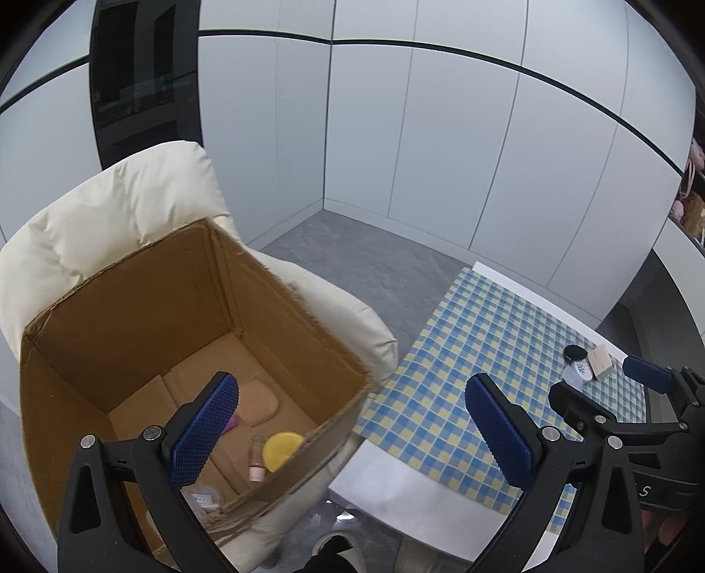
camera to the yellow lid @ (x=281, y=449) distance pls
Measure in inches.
approx. 10.1 in
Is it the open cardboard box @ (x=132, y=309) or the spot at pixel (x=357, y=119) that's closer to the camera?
the open cardboard box @ (x=132, y=309)
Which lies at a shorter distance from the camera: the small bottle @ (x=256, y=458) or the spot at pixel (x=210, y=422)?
the spot at pixel (x=210, y=422)
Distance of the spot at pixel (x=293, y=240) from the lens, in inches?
approx. 53.7 in
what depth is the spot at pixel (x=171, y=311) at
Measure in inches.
approx. 12.2 in
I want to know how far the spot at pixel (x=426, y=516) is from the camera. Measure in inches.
approx. 8.8 in
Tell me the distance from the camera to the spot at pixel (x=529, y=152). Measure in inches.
approx. 32.5 in
